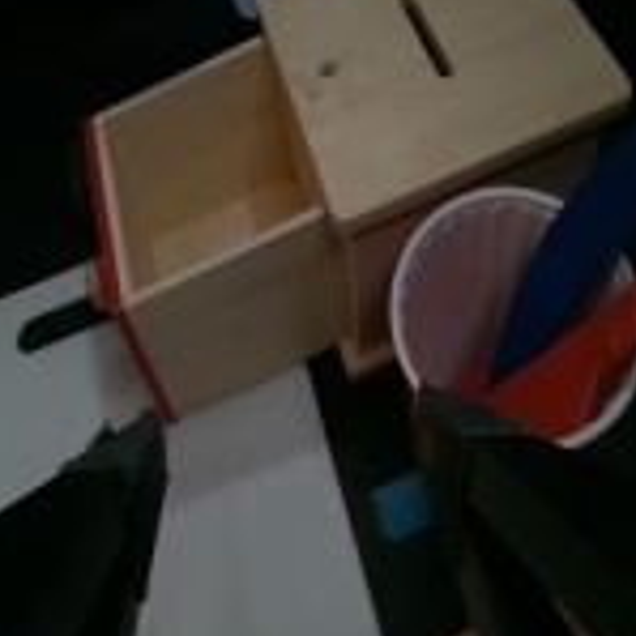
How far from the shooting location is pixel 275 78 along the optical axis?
1.370 feet

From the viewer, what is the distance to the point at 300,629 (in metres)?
0.344

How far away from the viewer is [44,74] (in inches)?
22.83

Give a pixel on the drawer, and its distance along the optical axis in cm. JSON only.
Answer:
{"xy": [232, 219], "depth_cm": 46.3}

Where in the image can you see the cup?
(510,288)

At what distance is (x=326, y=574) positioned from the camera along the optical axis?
14.04 inches

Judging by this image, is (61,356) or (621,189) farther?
(61,356)

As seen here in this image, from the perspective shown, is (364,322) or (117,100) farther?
(117,100)

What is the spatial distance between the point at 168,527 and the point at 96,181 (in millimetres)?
152

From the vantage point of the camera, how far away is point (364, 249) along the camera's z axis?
1.119ft

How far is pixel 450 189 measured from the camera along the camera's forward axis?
0.325 m

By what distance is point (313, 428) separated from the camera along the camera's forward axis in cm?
39.7

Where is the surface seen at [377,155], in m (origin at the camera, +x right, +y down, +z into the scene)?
(0.028, -0.059, 0.331)

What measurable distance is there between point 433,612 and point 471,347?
0.104 meters

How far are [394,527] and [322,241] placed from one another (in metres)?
0.123

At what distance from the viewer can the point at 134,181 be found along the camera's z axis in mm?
431

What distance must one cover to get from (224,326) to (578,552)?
29.0cm

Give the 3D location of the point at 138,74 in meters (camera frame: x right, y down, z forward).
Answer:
(-0.152, -0.154, 0.561)

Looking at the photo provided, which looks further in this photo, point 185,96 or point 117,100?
point 117,100

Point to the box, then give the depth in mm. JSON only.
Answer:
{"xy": [433, 70], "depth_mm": 352}
